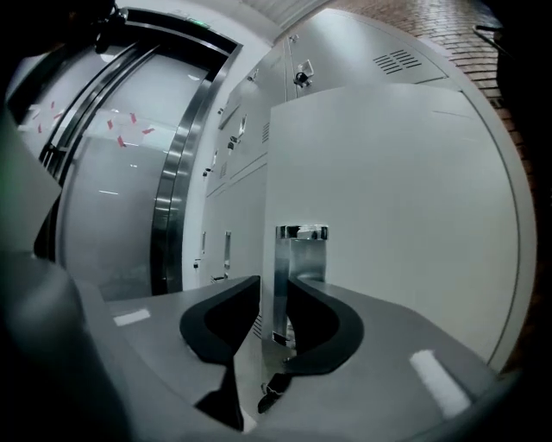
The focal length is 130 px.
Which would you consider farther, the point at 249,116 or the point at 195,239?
the point at 195,239

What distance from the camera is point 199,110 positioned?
2.182 feet

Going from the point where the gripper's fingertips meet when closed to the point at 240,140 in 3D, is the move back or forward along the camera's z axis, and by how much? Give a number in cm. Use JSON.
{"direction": "forward", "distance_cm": 31.2}

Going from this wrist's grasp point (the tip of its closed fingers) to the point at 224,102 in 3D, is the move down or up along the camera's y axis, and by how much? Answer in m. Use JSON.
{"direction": "up", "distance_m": 0.914}

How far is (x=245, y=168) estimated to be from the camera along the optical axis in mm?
353

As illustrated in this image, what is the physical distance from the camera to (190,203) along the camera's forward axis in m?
0.618

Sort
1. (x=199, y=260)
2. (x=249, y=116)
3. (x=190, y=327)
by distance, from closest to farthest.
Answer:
(x=190, y=327), (x=249, y=116), (x=199, y=260)

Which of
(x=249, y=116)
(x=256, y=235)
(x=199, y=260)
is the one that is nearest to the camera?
(x=256, y=235)

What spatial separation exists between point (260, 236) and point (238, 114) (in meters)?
0.596

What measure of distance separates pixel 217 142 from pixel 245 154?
457mm

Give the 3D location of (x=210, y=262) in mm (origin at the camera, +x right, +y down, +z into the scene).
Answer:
(-261, 177, 469)

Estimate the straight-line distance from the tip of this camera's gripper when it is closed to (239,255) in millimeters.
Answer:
229

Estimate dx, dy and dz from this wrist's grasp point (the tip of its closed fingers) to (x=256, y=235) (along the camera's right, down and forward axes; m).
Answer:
(-0.034, -0.015, 0.167)

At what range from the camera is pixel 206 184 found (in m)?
0.666

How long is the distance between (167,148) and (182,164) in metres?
0.157

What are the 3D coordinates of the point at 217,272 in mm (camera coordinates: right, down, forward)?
(-198, 187, 402)

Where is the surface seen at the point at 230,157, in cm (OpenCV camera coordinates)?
(-17.2, -22.7, 45.4)

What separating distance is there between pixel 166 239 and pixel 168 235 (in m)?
0.027

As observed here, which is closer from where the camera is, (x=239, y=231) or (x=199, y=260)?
(x=239, y=231)

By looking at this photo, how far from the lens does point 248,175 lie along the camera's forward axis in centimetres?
33.0

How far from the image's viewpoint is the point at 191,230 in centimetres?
60.9

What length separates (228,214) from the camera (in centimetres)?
39.1

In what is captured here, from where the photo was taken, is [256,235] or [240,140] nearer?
[256,235]

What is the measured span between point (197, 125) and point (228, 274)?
89.4 cm

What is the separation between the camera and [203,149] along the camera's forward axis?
0.670 m

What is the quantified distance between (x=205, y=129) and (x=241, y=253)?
0.835 metres

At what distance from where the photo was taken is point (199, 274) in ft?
1.921
